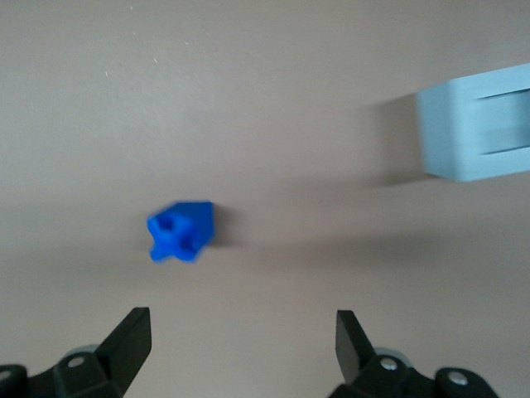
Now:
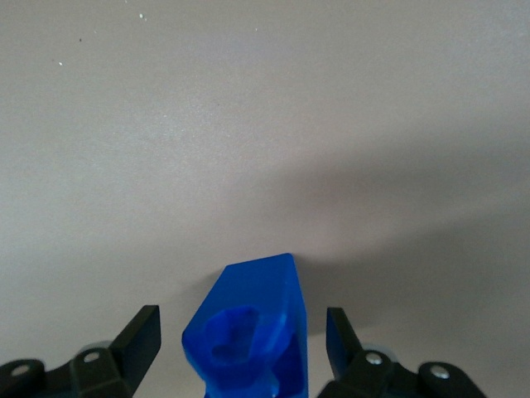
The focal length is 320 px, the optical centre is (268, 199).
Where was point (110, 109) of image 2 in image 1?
[127, 105]
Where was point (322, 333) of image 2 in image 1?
[221, 249]
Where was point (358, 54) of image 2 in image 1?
[263, 108]
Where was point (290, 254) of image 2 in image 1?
[211, 203]
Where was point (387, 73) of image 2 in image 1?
[276, 121]
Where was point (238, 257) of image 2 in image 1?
[183, 200]
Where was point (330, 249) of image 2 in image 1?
[232, 205]
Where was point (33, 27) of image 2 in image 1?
[92, 50]
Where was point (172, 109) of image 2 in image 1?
[162, 113]
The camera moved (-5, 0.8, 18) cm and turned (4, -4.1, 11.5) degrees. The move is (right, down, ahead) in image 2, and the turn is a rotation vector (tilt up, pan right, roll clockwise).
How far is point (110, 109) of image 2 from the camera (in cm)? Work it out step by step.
In image 1: (127, 105)
Lens distortion: small
With the camera's turn undone = (127, 105) rotated by (-4, 4.1, -11.5) degrees = (142, 157)
Parallax in y = 157 − 109 = 48 px
Pixels from centre = 157 − 199 = -42 px
Depth = (focal length × move down − pixels from centre × move ahead) ÷ parallax = (320 × 0.8 − (-42) × 18) ÷ 48 = (256 − (-756)) ÷ 48 = 1012 ÷ 48 = 21.1 cm
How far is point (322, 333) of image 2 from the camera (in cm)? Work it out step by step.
In image 1: (221, 249)
Lens distortion: small
With the camera's turn undone = (221, 249) rotated by (-4, 4.1, -11.5) degrees = (257, 278)
Parallax in x = 257 − 322 = -65 px
Pixels from centre = 257 − 268 = -11 px
Depth = (focal length × move right − pixels from centre × move ahead) ÷ parallax = (320 × (-5) − (-11) × 18) ÷ (-65) = (-1600 − (-198)) ÷ (-65) = -1402 ÷ (-65) = 21.6 cm
